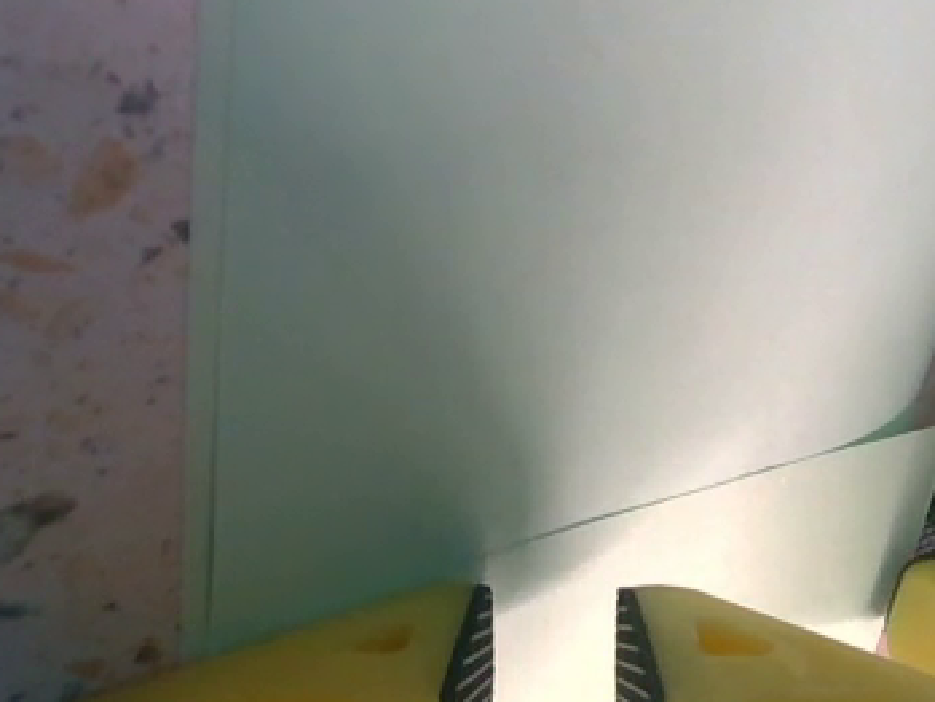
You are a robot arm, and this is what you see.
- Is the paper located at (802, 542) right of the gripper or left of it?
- Right
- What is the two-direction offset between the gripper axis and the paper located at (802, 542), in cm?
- 3.2 centimeters right; 2.0 centimeters down
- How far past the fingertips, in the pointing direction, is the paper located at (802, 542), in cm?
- Roughly 3.4 centimeters
